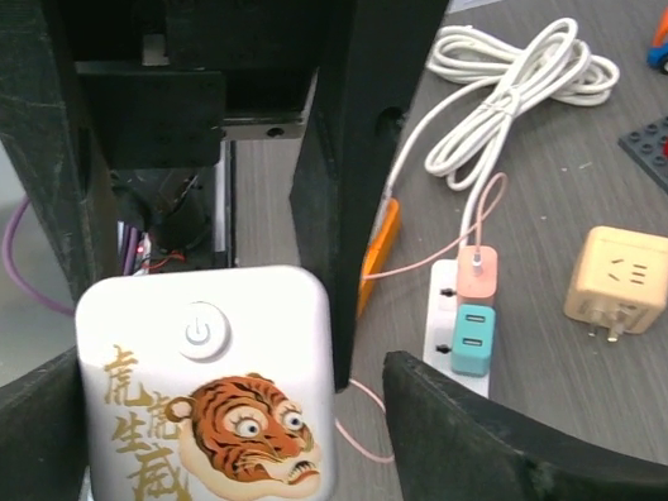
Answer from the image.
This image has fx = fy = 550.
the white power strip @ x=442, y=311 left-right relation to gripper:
Right.
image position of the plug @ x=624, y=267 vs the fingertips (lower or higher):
Higher.
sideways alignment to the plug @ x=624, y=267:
Right 11 in.
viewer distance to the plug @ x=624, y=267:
15 in.
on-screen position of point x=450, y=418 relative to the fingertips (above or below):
Below.
